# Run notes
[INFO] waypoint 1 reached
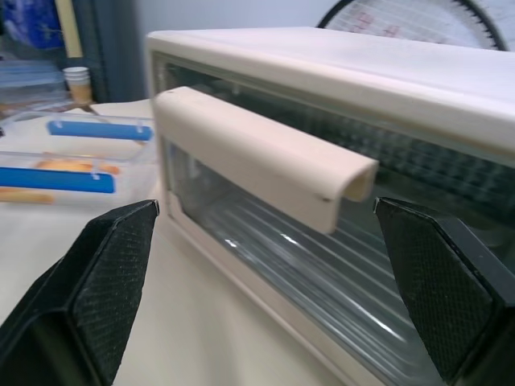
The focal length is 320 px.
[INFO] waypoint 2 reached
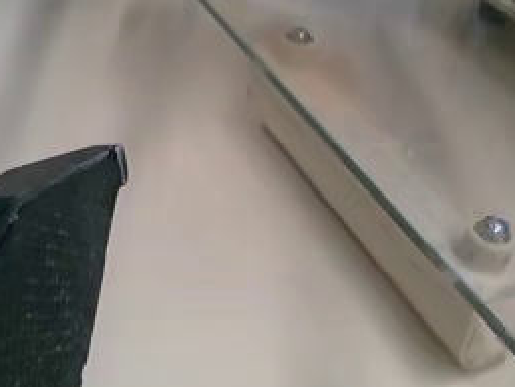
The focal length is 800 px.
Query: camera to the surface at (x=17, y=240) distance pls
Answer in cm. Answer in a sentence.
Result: The depth is 7.6 cm.
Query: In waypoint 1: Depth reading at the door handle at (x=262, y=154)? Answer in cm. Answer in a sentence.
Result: The depth is 13.9 cm.
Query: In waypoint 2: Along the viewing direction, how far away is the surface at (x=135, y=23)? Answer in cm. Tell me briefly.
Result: 33.9 cm, roughly.
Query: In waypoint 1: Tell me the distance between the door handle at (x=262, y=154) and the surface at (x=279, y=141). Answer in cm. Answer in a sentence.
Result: They're about 0.9 cm apart.
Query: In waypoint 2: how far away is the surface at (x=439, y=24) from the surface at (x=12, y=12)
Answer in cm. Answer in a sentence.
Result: The distance is about 18.0 cm.
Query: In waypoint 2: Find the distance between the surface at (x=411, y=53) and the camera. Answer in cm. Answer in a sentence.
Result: It's 30.8 cm away.
